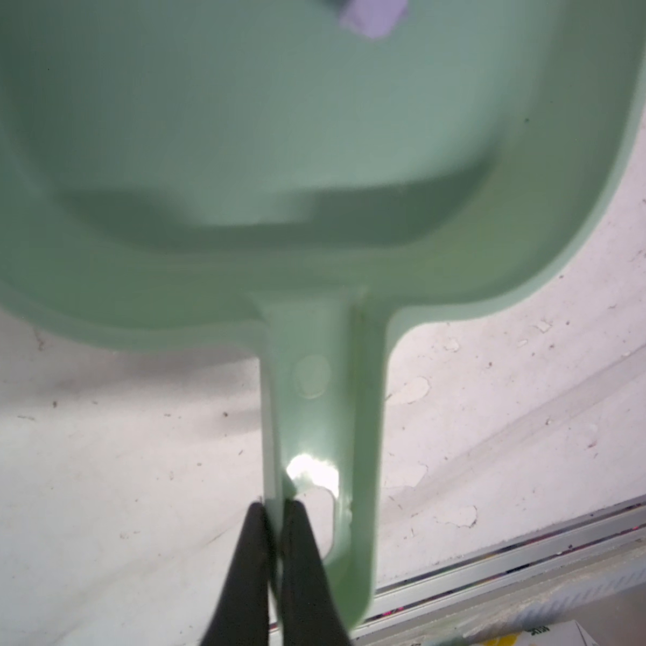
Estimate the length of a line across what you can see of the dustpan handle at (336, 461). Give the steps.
Physical size ≈ 2.7 cm
Opposite edges: (264, 463), (379, 461)
Size in pixels = sqrt((379 - 264)^2 + (463 - 461)^2) = 115 px
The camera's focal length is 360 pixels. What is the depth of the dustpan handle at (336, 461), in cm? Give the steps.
Distance = focal length * physical size / size in pixels = 360 * 2.7 / 115 = 8.5 cm
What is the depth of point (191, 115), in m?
0.078
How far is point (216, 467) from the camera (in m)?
0.132
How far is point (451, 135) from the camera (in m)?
0.091
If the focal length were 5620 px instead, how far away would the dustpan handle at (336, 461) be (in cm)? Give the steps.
Distance = focal length * physical size / size in pixels = 5620 * 2.7 / 115 = 131.9 cm
